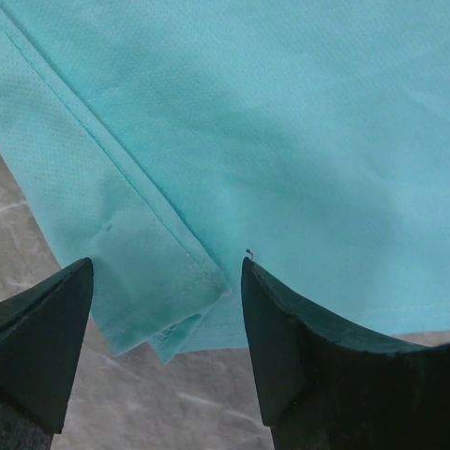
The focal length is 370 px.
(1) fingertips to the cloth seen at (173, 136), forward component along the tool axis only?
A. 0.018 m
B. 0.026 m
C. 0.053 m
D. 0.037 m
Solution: D
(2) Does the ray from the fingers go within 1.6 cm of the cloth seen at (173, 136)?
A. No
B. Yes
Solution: A
